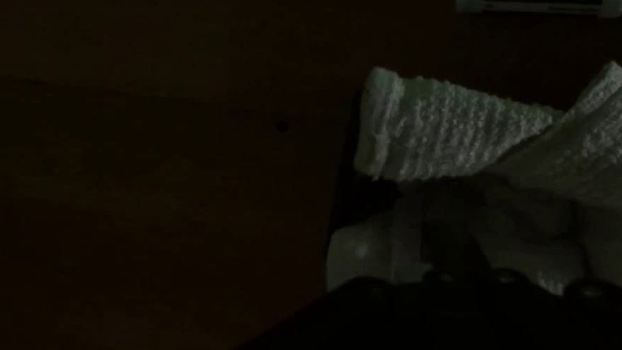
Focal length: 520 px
How far is the point at (319, 103) from me, looking through this camera? -> 35.8cm.
What depth would a depth sensor at the camera report for the point at (521, 44)? -> 31.0cm.
Let me know the depth of the point at (303, 142). -> 36.9cm.
I'd like the distance from the camera to the point at (84, 1). -> 39.2cm.
How far is the point at (105, 103) from me, looking through this camera? -> 40.8cm.
Work out how far the point at (151, 280) is from the camera's viewpoint. -> 44.1cm.
